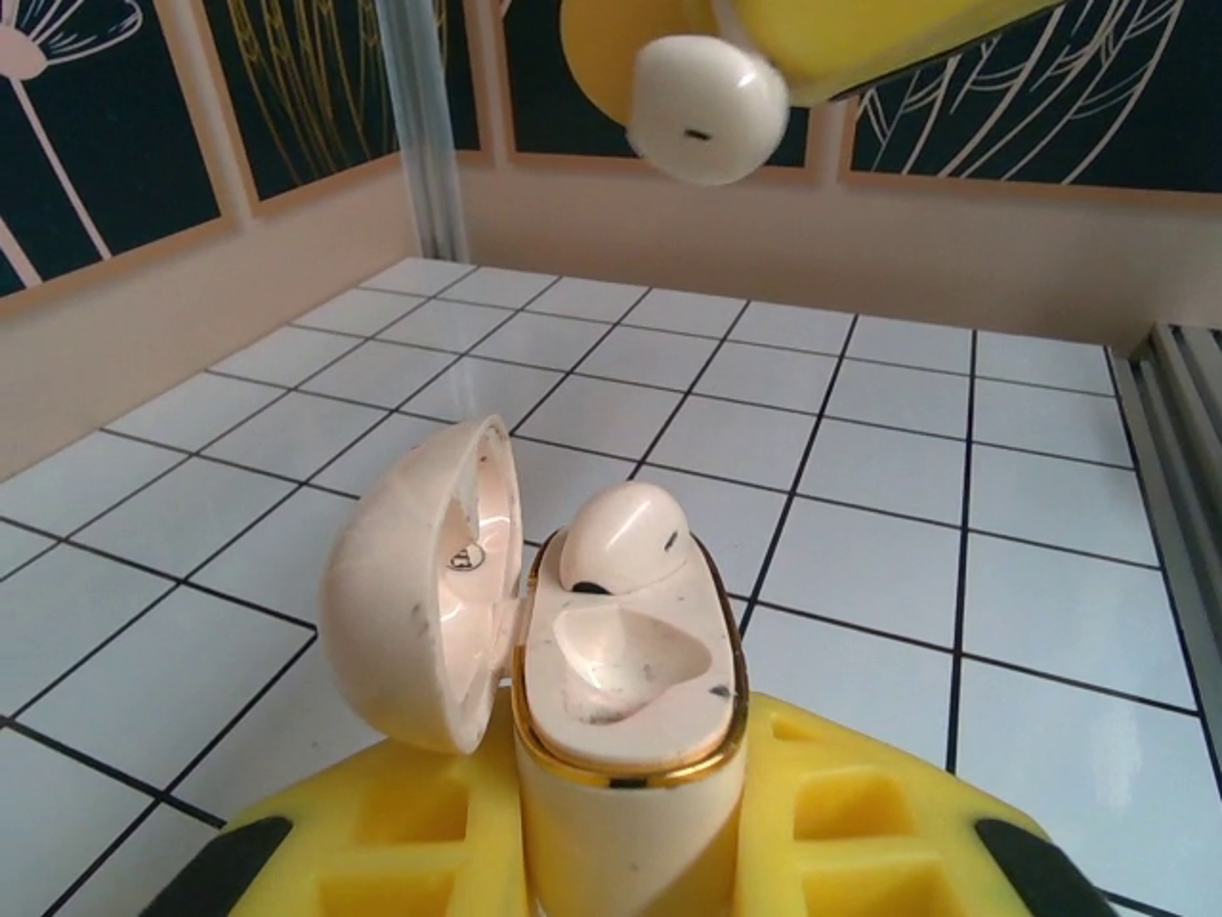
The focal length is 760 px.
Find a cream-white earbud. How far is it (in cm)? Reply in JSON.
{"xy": [631, 535], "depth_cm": 8.1}
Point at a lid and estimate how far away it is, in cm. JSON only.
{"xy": [417, 621], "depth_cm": 6.3}
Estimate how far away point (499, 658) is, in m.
0.08
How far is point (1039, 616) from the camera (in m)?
0.38
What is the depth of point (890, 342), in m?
0.64
